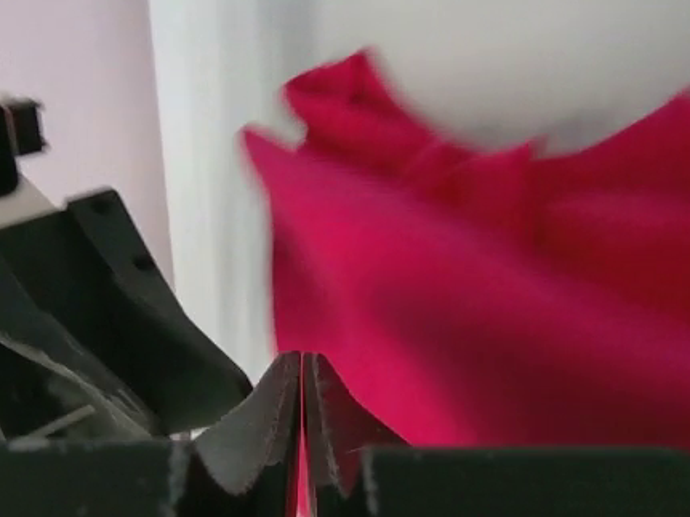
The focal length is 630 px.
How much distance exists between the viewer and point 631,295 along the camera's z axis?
135 mm

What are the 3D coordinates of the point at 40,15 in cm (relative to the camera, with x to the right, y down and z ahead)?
(-33.5, -26.7, 65.8)

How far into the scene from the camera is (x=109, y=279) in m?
0.245

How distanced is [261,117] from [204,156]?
15.6cm

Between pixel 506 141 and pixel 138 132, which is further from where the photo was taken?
pixel 138 132

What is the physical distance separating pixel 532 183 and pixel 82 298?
17.4cm

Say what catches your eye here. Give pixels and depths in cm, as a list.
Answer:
- red t-shirt [538, 293]: 14.7 cm

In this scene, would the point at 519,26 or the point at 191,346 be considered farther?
the point at 191,346

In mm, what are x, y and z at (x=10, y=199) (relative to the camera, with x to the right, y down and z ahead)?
(-145, -25, 256)

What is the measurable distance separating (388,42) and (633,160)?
11.5cm

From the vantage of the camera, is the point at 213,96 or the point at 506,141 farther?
the point at 213,96

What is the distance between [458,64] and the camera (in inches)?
7.47

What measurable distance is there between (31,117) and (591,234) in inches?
9.31

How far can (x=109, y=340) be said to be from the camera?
23.0 centimetres

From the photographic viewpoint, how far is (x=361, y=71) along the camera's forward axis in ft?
0.752

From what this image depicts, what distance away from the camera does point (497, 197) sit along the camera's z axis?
0.533 ft

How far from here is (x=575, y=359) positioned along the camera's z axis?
13.9 centimetres

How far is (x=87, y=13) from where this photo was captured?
2.226 feet
